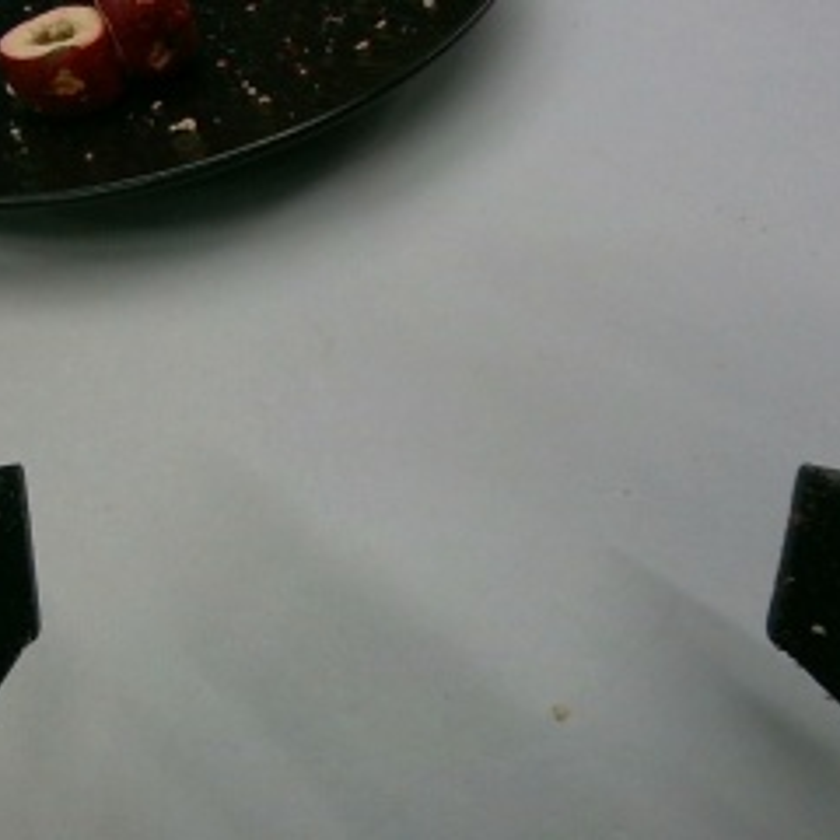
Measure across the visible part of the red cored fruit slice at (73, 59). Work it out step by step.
Real size ~ 2.6 cm
Endpoints: (12, 86), (108, 45)
Size in the image = sqrt((108 - 12)**2 + (86 - 45)**2) = 104 px
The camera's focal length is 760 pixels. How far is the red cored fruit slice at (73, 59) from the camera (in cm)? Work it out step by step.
Depth = focal length * real size / size in the image = 760 * 2.6 / 104 = 19.0 cm
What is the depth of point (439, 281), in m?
0.159
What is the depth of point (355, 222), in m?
0.173
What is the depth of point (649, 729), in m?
0.105
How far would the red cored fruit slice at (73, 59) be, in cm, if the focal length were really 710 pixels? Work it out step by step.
Depth = focal length * real size / size in the image = 710 * 2.6 / 104 = 17.8 cm
